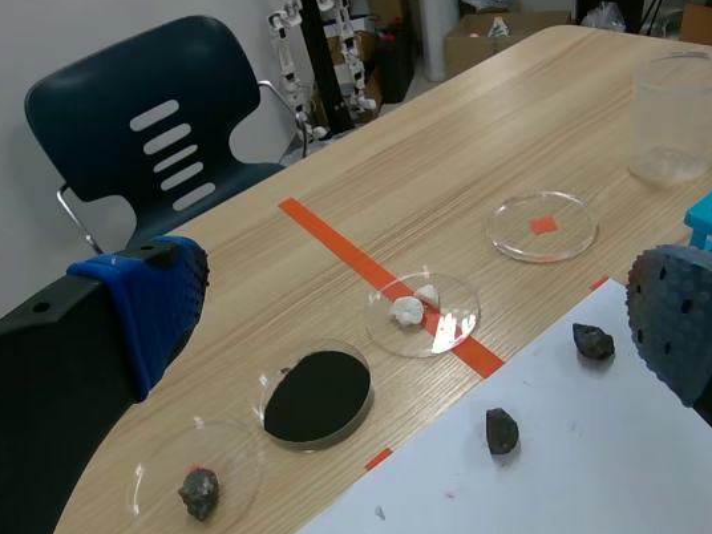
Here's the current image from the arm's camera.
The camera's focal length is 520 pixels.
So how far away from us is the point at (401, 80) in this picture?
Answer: About 216.9 cm.
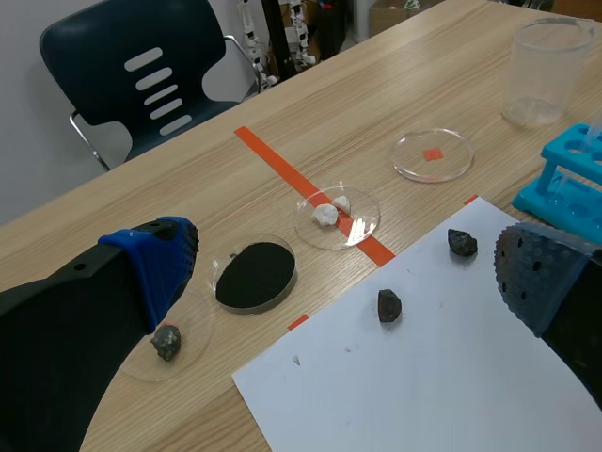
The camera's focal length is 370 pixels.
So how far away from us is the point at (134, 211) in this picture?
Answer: About 45.6 cm.
